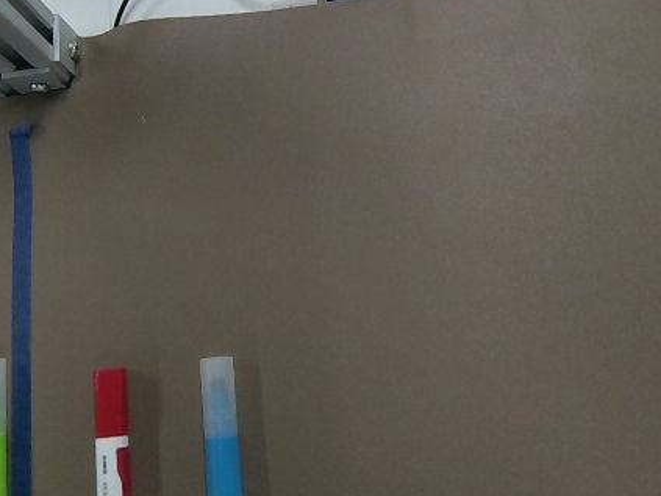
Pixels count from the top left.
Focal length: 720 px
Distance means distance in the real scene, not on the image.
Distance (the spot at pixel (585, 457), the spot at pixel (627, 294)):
74 millimetres
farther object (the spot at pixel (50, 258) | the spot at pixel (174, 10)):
the spot at pixel (174, 10)
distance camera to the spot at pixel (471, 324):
338 millimetres
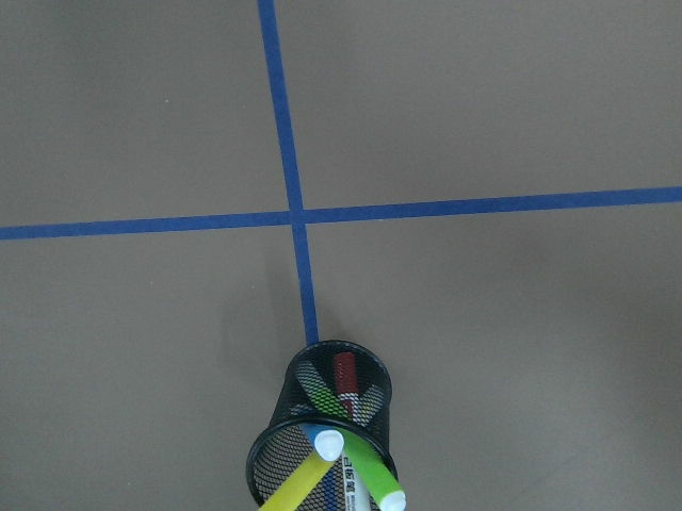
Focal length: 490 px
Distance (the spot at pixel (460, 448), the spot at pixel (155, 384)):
250 millimetres
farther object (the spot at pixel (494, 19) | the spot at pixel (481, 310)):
the spot at pixel (481, 310)
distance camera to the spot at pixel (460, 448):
386 millimetres
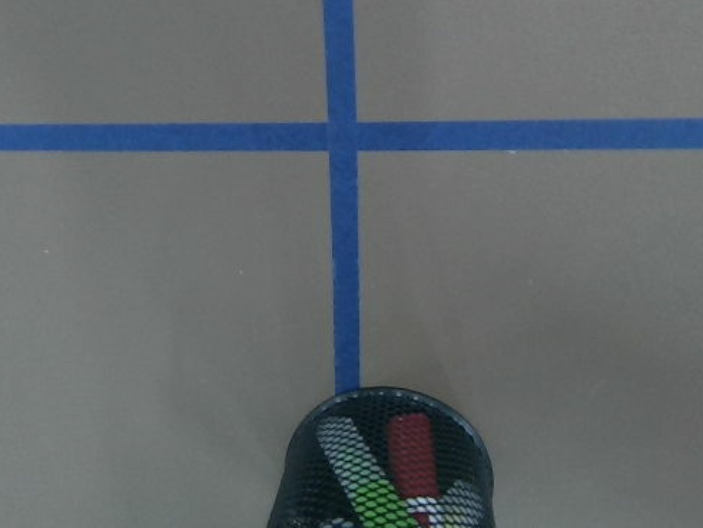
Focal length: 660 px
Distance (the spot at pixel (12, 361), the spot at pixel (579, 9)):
254 millimetres
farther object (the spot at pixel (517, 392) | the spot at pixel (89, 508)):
the spot at pixel (89, 508)
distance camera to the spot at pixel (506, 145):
223 millimetres
